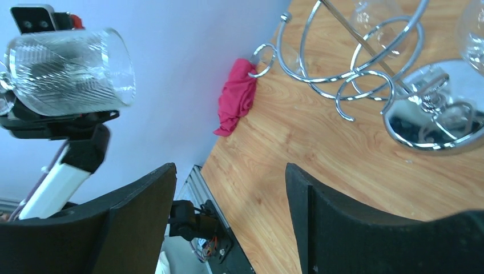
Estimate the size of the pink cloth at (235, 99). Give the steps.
Real span ≈ 26.2 cm
Opposite edges: (222, 136), (250, 62)
Span in the image = sqrt((250 - 222)^2 + (136 - 62)^2) = 79 px
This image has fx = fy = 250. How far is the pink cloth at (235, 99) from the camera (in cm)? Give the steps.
Distance = focal length * real span / span in the image = 250 * 26.2 / 79 = 82.9 cm
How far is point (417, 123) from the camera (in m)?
0.356
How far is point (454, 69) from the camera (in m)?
0.346
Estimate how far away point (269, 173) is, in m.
0.600
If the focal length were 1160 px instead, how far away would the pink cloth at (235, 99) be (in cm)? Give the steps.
Distance = focal length * real span / span in the image = 1160 * 26.2 / 79 = 384.7 cm
